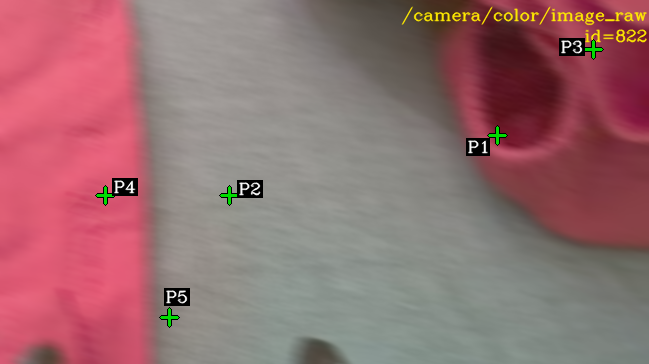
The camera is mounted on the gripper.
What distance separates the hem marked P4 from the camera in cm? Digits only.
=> 13.3
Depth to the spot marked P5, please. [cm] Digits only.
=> 12.1
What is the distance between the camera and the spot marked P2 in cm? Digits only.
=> 14.7
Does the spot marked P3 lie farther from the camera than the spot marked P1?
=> No.
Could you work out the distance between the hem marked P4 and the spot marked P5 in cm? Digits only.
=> 3.5
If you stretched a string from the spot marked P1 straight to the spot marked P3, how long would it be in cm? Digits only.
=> 3.5
